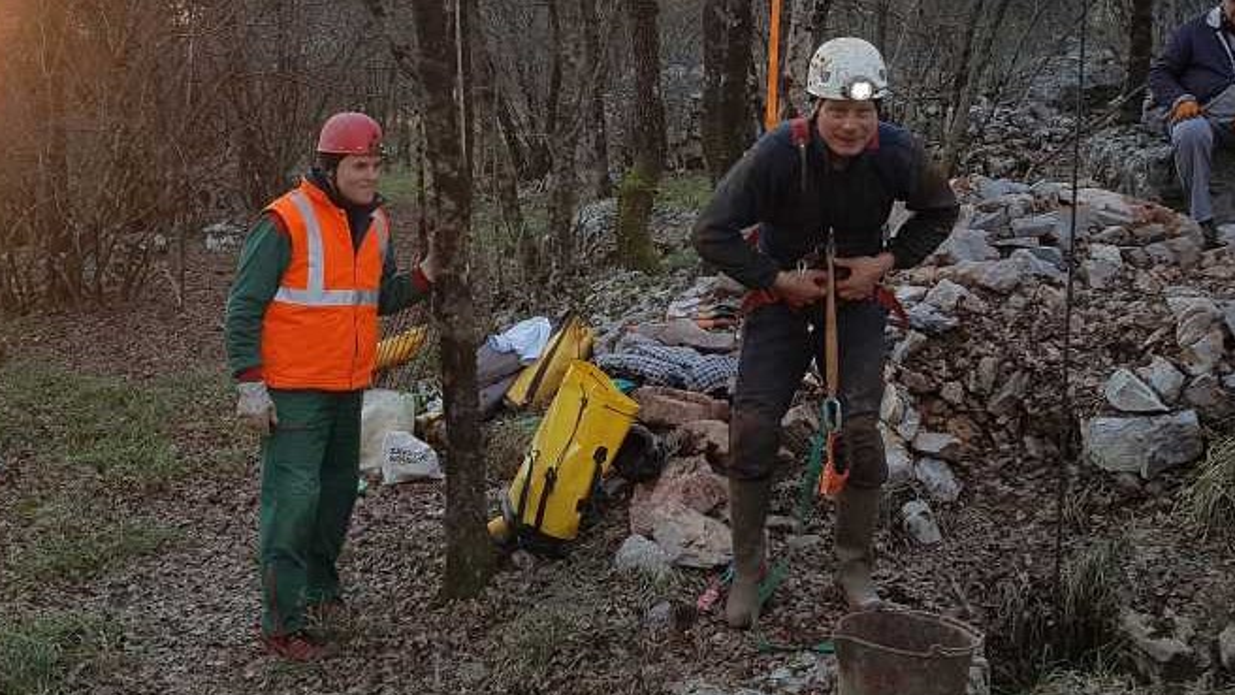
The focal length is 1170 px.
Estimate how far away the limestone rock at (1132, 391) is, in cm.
486.5
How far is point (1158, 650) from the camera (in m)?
3.279
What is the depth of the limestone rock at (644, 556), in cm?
450.4
